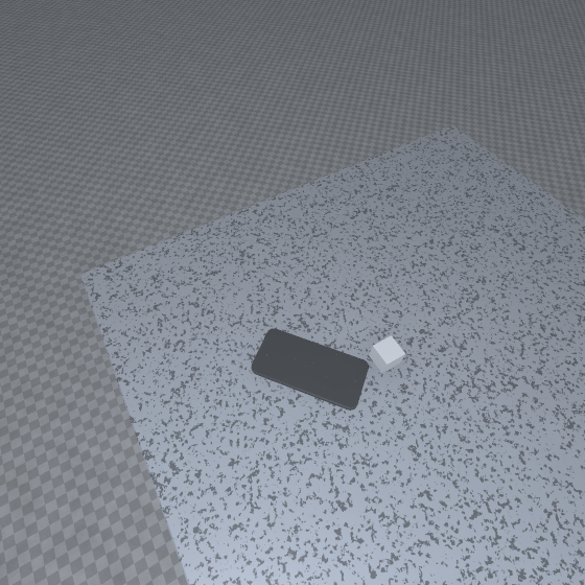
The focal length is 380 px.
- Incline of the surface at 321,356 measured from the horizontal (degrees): 0 deg
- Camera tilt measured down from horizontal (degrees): 56 deg
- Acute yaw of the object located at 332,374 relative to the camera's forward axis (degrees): 69 deg
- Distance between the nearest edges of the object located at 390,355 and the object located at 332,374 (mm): 11 millimetres
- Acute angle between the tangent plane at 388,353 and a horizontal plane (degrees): 1 deg
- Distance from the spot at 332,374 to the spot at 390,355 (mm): 80 millimetres
